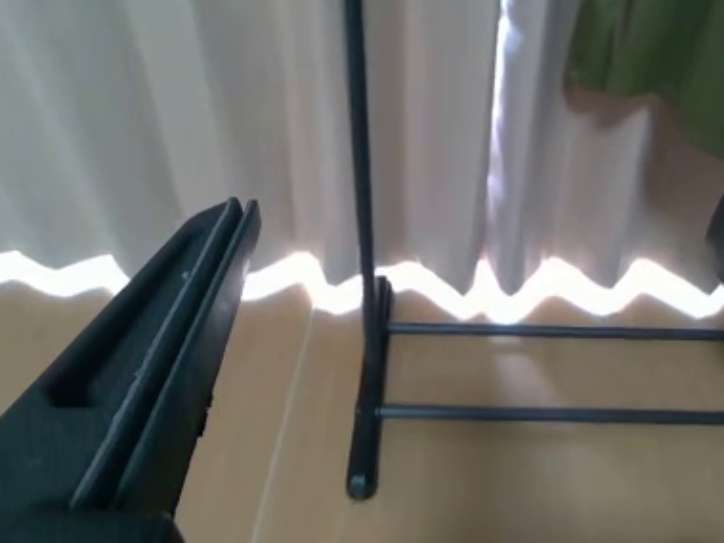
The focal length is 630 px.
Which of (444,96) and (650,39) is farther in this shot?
(444,96)

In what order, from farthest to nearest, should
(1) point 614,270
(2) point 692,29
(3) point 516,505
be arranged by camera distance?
(1) point 614,270 → (3) point 516,505 → (2) point 692,29

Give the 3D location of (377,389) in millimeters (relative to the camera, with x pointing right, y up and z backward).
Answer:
(26, -177, -971)

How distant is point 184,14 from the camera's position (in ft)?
2.73

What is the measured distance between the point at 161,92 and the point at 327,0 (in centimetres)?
30.8

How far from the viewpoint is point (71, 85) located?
36.90 inches

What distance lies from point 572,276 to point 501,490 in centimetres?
41.7

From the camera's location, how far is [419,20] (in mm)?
834

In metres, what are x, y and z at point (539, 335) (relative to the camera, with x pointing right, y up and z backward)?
(0.301, -0.107, -1.044)

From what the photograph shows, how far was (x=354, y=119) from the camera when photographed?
2.333 feet

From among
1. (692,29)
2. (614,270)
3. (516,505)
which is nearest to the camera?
(692,29)

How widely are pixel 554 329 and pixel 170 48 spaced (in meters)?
0.73

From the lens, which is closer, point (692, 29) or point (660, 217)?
point (692, 29)

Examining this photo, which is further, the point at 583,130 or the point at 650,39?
the point at 583,130

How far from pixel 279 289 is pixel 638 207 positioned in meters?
0.64

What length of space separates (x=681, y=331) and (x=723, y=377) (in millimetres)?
100

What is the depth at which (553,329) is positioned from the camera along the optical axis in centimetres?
104.2

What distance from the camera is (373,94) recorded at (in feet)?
2.99

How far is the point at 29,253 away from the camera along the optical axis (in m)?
1.22

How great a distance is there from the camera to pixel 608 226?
3.286 ft

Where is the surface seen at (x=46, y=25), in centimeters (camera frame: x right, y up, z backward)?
(-41.6, 32.9, -87.7)

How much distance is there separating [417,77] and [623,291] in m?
0.53

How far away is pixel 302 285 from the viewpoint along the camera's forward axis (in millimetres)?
1174
